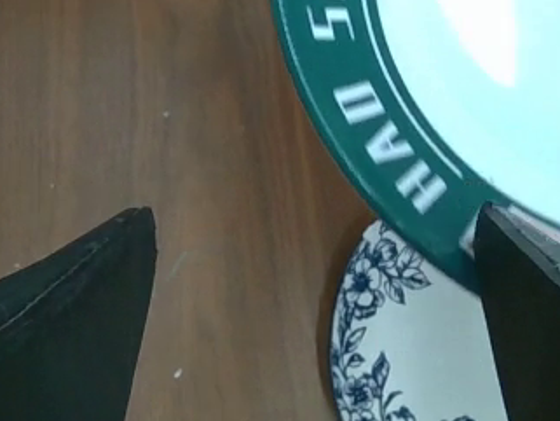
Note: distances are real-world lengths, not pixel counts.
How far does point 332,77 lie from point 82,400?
0.089 meters

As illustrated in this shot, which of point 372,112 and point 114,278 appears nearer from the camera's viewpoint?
point 114,278

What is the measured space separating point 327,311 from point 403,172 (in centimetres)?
26.0

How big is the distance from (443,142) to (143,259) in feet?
0.244

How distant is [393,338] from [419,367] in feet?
0.072

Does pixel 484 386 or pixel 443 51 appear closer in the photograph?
pixel 443 51

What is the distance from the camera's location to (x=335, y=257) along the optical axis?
1.350 feet

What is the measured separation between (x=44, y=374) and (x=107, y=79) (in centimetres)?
34.6

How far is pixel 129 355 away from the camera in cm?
13.7

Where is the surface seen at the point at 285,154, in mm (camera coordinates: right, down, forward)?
(4, -34, 417)

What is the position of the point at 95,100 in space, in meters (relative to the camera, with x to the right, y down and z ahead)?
(-0.111, -0.067, 0.417)

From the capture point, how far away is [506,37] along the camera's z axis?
169 millimetres

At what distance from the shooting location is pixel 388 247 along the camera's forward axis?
1.302ft

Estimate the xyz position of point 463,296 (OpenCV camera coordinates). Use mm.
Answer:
(107, 49, 400)

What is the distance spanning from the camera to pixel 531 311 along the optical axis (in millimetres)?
111

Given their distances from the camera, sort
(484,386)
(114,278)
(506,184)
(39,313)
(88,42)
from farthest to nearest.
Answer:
(88,42) → (484,386) → (506,184) → (114,278) → (39,313)

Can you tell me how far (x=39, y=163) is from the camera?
412mm

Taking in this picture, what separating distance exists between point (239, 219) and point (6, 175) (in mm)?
139

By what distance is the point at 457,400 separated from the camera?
1.288ft

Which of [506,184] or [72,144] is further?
[72,144]

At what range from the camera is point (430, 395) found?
1.291 feet

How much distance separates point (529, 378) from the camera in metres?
0.113

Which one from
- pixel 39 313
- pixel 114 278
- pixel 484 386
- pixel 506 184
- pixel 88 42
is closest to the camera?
pixel 39 313
